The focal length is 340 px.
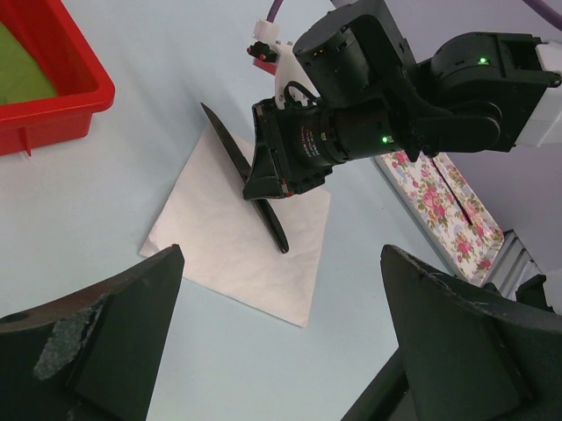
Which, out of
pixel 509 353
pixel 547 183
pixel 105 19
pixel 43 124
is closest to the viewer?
pixel 509 353

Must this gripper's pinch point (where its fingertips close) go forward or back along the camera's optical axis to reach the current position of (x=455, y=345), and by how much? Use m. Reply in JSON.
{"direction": "back", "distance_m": 0.064}

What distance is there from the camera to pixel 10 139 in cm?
28.5

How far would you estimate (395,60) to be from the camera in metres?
0.240

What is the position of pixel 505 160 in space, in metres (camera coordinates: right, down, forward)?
(0.467, -0.112, 0.718)

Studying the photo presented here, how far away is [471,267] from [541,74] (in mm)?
470

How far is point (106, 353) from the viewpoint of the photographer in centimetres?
8.7

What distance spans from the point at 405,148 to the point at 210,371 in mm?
267

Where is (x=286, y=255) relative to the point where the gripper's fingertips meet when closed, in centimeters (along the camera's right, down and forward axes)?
(0.5, 3.4, 27.1)

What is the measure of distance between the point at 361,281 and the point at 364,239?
0.222 feet

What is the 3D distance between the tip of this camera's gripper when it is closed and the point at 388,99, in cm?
17.3

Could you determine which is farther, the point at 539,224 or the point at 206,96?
the point at 539,224

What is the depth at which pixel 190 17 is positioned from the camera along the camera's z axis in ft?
1.677

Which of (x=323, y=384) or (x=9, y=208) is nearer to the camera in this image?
(x=9, y=208)

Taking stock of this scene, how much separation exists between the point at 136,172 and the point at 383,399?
0.387 m

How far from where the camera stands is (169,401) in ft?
0.968

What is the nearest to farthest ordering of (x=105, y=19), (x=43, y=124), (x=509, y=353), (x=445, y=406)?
(x=509, y=353) → (x=445, y=406) → (x=43, y=124) → (x=105, y=19)

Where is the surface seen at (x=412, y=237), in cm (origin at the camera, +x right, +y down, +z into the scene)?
(21.2, 4.0, 56.6)

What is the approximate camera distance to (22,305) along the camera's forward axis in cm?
27.1

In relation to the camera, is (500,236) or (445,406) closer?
(445,406)

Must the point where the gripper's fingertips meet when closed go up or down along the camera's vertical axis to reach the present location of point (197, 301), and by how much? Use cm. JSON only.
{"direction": "down", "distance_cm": 7.1}

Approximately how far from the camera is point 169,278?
0.134 metres

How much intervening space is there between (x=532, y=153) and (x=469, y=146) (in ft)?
1.878

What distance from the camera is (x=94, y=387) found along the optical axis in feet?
0.266

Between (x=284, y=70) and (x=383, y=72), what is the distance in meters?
0.111

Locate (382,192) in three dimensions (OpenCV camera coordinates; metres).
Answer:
(0.165, -0.035, 0.576)

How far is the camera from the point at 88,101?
0.289 meters
